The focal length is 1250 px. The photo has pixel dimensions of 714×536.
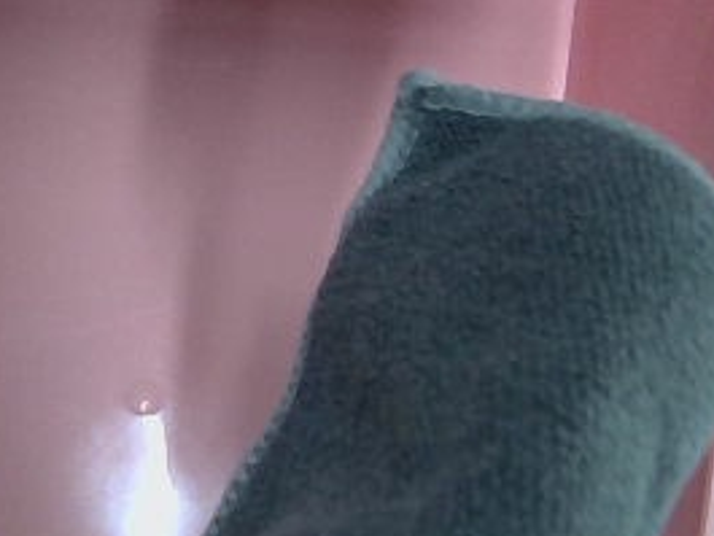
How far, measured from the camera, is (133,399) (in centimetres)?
35.7

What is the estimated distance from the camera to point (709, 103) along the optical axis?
0.288m

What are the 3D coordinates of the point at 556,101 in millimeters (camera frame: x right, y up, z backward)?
(58, 49, -363)

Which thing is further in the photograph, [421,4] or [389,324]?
[421,4]

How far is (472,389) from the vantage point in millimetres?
179

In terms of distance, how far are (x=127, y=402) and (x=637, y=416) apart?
20.7cm

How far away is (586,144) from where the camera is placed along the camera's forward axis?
20.2 cm

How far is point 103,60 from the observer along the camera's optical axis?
33.8 cm

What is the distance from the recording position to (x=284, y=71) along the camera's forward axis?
34.7cm

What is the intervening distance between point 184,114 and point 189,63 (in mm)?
14

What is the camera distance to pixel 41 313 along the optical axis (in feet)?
1.142

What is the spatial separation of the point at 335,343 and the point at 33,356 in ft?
0.564

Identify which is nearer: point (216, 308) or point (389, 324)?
point (389, 324)

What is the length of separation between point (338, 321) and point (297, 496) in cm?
3.1

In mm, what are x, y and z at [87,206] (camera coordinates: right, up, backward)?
(-75, 17, -345)

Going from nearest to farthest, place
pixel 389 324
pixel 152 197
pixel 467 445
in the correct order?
pixel 467 445 < pixel 389 324 < pixel 152 197

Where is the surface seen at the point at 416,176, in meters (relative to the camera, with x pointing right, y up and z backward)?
(0.010, 0.016, -0.214)

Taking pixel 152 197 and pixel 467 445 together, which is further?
pixel 152 197

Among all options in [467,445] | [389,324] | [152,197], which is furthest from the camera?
[152,197]

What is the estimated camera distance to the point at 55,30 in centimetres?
33.5

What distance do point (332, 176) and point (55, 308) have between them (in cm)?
8.7

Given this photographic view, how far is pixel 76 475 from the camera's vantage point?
1.175ft

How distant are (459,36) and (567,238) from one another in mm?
174
